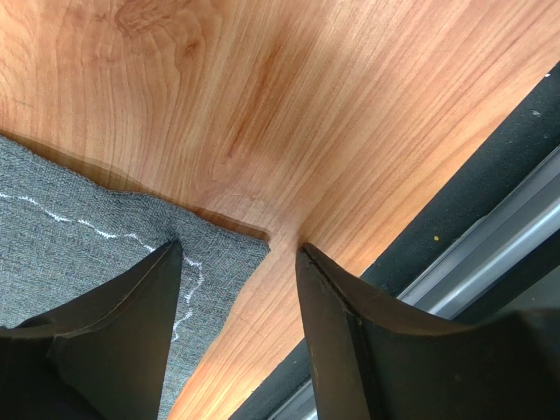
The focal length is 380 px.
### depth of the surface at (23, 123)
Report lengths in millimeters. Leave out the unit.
116

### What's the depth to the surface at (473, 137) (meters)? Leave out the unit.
0.129

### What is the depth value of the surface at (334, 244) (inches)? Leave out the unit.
6.0

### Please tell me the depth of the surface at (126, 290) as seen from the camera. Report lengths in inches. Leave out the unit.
3.7

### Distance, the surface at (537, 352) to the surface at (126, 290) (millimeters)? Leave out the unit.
85

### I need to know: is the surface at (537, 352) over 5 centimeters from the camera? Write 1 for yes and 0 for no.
0

